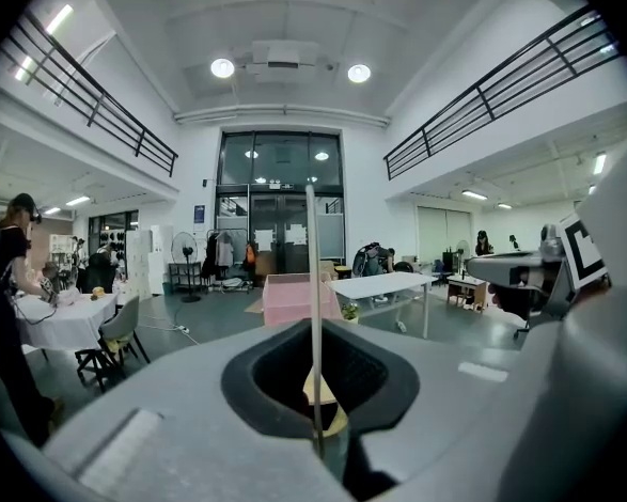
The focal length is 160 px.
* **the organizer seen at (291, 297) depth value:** 82 centimetres
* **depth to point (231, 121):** 336 centimetres
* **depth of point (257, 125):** 355 centimetres
